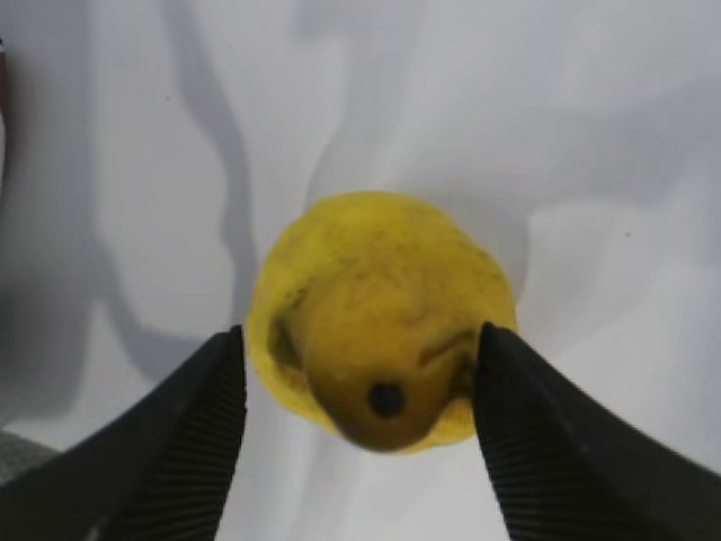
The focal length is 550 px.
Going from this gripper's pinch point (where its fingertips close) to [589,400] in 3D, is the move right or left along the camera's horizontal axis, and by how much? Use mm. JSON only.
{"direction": "right", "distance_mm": 37}

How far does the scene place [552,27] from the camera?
0.180 m

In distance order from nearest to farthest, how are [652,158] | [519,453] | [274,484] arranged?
[519,453] < [652,158] < [274,484]

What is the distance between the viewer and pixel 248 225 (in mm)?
214

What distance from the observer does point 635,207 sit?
0.174 metres

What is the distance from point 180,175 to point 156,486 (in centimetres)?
16.8

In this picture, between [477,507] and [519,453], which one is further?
[477,507]

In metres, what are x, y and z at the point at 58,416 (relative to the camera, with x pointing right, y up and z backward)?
(-0.133, -0.072, -0.243)

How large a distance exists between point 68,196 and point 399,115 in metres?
0.148

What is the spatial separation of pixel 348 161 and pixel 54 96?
13.7cm

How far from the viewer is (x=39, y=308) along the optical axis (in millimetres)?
244

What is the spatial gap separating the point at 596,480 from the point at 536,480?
2.1 cm

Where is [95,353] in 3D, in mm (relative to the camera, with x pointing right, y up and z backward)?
(-114, -44, -236)

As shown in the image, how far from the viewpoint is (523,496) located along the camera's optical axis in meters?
0.094

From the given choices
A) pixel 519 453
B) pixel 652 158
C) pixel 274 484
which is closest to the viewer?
pixel 519 453

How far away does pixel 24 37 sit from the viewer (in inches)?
9.60

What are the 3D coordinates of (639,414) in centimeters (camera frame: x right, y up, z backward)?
(8.6, -5.1, -17.4)

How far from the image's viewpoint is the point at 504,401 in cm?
10.1

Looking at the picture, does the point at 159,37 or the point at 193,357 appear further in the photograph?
the point at 159,37

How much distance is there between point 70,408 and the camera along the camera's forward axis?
24.1cm

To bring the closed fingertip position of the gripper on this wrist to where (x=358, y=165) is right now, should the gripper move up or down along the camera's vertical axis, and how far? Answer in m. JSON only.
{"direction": "up", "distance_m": 0.056}

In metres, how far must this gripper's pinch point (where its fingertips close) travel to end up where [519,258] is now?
0.085

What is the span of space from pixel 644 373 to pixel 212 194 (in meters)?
0.165

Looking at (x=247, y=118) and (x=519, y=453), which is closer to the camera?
(x=519, y=453)

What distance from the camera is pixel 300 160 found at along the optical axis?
207 millimetres

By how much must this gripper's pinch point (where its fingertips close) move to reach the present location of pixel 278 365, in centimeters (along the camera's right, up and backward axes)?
(-1.9, -0.3, -1.4)

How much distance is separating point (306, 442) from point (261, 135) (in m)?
0.117
